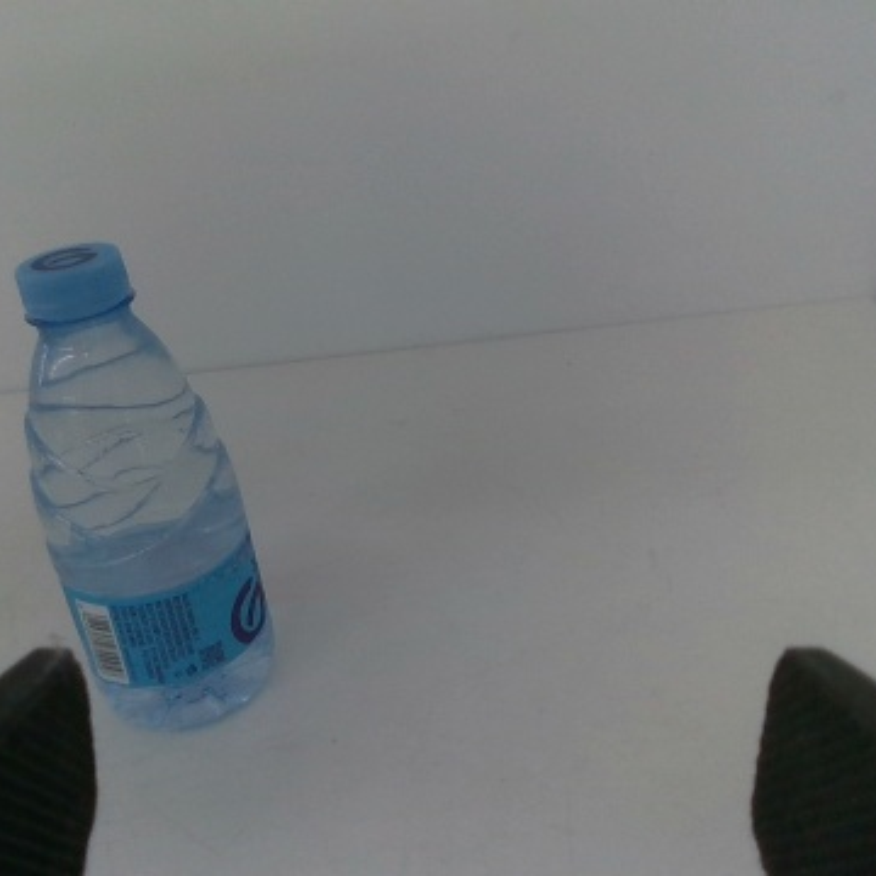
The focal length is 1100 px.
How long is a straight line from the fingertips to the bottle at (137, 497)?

9.3 inches

